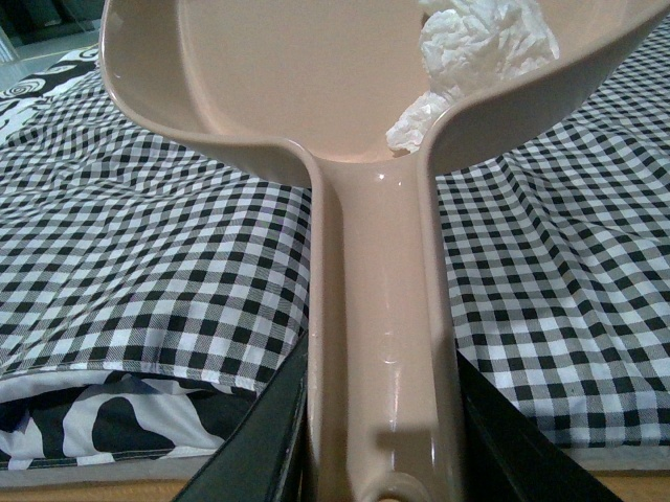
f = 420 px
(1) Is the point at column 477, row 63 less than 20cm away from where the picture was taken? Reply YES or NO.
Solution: YES
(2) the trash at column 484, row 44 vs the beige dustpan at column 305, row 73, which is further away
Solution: The beige dustpan
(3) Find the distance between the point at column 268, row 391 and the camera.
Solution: 7.6cm
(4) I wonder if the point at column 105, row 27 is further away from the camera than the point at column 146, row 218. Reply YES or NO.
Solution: NO
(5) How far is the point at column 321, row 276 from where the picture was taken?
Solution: 8.9cm
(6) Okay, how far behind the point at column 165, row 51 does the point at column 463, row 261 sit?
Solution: 16.4cm
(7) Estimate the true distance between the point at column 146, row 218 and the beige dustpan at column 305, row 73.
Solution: 24.5cm
